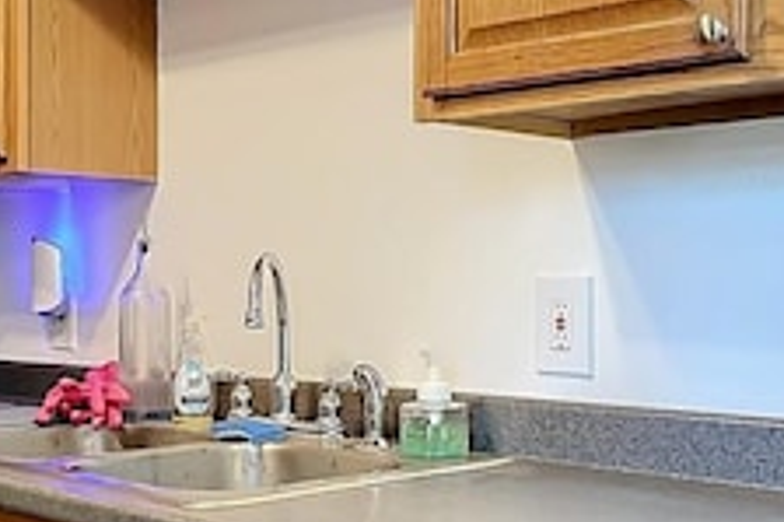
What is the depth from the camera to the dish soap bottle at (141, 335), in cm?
232.8
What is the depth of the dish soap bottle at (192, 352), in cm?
219.1
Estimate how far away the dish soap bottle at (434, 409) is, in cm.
176.4
